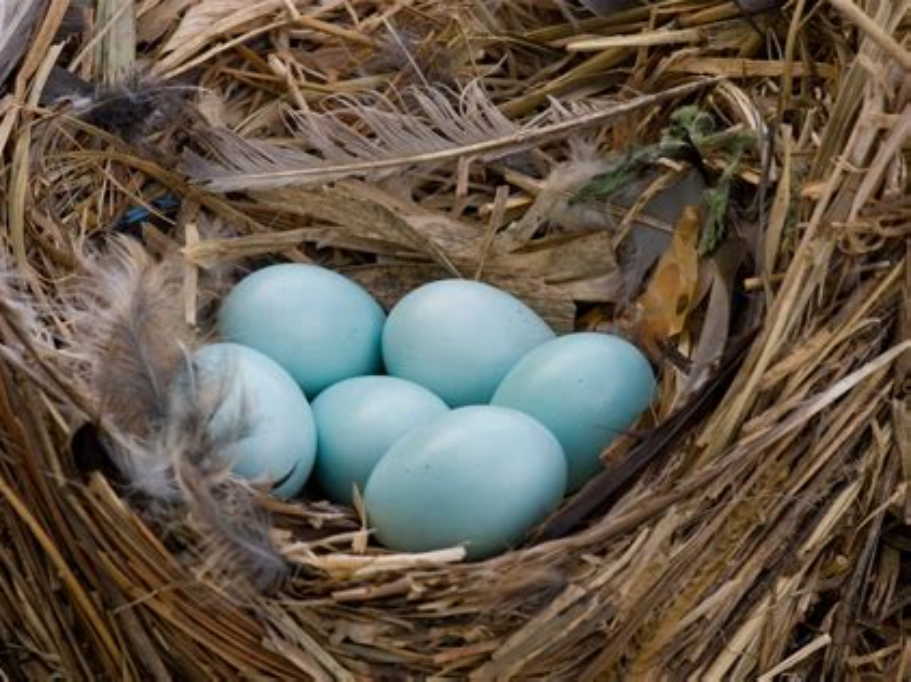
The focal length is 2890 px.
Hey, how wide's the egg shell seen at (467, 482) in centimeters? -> 2.1 centimetres
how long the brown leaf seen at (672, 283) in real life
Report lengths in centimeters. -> 2.2 centimetres
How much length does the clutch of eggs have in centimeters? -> 6.5 centimetres
